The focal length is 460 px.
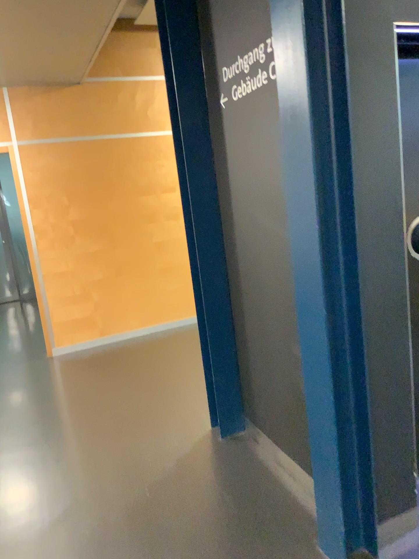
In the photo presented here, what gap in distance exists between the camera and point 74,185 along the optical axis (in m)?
4.57

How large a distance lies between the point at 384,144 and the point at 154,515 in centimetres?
182

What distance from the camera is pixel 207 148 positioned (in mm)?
2434

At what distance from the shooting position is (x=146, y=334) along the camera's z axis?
4.89 m

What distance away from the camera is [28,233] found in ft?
14.6

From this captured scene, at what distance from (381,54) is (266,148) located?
0.56 m

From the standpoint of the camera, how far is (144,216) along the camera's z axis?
488cm

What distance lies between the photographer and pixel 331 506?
170 centimetres

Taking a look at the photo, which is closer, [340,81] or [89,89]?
[340,81]

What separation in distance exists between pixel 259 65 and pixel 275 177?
1.43ft

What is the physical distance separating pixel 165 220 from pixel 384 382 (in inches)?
141

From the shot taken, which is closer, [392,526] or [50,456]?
[392,526]

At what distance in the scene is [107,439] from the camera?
9.22ft

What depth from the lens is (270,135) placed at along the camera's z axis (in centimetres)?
187

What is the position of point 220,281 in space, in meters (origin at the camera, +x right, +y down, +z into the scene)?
(0.07, 0.05, 2.59)

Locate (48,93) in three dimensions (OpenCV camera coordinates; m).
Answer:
(-1.51, -1.69, 4.36)

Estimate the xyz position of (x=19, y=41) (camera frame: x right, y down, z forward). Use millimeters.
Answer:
(-1280, -1571, 3141)

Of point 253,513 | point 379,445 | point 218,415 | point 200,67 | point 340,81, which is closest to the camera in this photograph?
point 340,81

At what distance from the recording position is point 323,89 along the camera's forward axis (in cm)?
149

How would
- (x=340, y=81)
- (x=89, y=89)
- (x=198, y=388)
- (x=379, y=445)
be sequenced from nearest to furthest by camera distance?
(x=340, y=81) → (x=379, y=445) → (x=198, y=388) → (x=89, y=89)

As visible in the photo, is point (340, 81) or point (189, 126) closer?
point (340, 81)

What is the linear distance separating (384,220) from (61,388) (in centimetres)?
291

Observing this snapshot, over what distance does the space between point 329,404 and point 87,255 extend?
3534 millimetres
